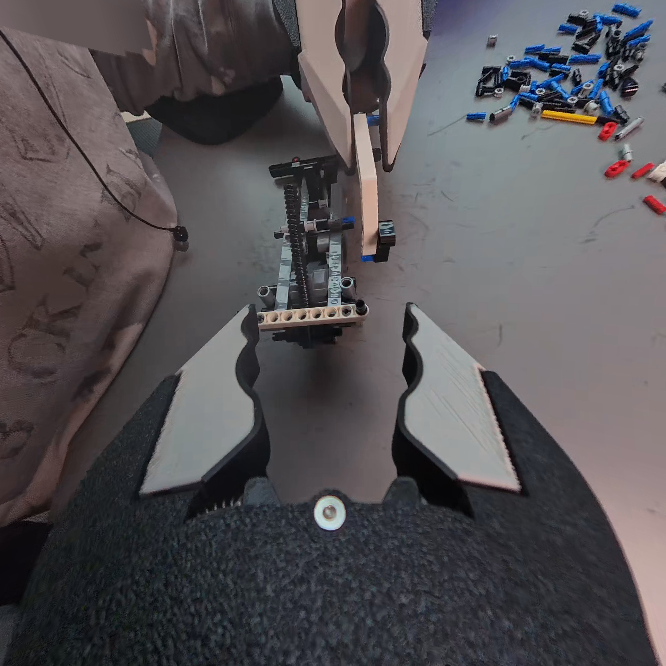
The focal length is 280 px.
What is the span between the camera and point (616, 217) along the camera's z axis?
20.3 cm

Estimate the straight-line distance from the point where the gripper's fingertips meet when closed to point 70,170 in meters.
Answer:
0.200

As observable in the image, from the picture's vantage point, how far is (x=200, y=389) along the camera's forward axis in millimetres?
83

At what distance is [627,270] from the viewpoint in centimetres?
18.9

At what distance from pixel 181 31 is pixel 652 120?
1.311ft

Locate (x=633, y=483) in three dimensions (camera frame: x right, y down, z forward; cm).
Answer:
(16.3, 8.2, 15.2)

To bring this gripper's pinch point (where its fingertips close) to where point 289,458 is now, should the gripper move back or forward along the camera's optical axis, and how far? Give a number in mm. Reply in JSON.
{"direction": "forward", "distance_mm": 33}

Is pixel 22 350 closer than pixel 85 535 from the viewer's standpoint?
No

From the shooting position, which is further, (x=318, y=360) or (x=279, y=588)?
(x=318, y=360)

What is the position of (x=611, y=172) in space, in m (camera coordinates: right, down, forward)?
(0.209, -0.121, 0.210)

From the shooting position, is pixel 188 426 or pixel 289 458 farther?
pixel 289 458

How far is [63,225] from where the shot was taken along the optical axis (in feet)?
0.599

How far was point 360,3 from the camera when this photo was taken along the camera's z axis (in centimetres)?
17.0

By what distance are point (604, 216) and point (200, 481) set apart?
29.4 cm

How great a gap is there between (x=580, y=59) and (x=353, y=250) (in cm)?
27.4

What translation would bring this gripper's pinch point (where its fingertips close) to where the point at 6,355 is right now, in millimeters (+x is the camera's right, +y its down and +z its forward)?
(-193, 28, 13)

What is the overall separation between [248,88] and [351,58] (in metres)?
0.150

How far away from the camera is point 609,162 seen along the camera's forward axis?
0.218m

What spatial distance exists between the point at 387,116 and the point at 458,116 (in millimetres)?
163

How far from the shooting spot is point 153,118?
0.323 m

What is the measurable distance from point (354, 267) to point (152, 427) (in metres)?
0.184

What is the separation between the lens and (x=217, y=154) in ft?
0.973

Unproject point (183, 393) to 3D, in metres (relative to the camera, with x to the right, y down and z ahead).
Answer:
(-0.044, 0.018, 0.082)

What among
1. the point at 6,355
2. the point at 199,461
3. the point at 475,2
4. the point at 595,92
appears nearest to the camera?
the point at 199,461

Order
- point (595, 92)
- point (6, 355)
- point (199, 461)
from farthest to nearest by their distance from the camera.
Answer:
point (595, 92)
point (6, 355)
point (199, 461)

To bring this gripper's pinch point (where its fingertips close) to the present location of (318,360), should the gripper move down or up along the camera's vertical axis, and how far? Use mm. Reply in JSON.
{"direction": "down", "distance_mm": 35}

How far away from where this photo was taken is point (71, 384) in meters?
0.205
